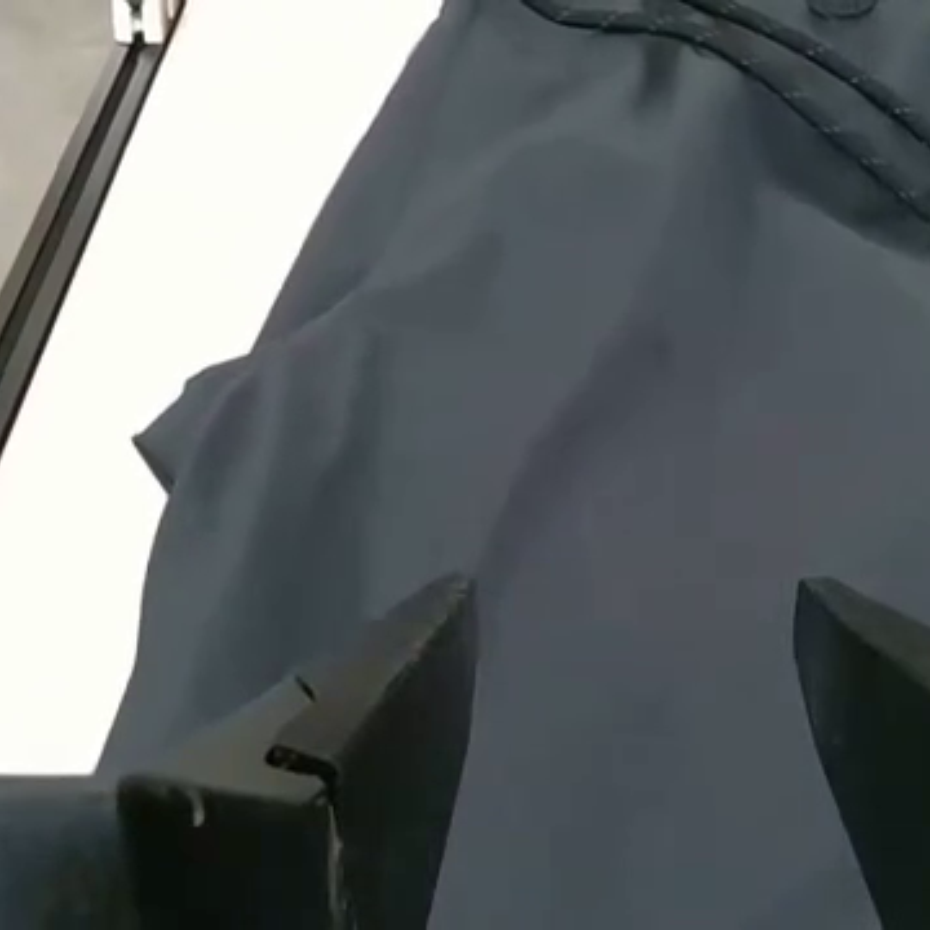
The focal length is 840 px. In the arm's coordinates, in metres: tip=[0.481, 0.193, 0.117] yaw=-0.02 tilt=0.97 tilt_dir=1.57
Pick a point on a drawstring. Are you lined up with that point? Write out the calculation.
Drawstring: pixel (771, 76)
Going straight down, the gripper lands at: (609, 802)
Offset right in the image ≈ 0.063 m
Offset up in the image ≈ 0.231 m
Image right, in the arm's axes = (cos(yaw), sin(yaw)) = (cos(-0.02), sin(-0.02)) = (1.000, -0.020)
Image up, in the arm's axes = (-sin(yaw), cos(yaw)) = (0.020, 1.000)
Move = offset right × image right + offset up × image up = 0.063 × (1.000, -0.020) + 0.231 × (0.020, 1.000) = (0.068, 0.230) m
New position = tip + move = (0.481, 0.193) + (0.068, 0.230) = (0.549, 0.423) m
Distance to move = √(0.068² + 0.230²) = 0.240 m
Lined up (within 0.02 m)? 0.240 ≥ 0.02, so no
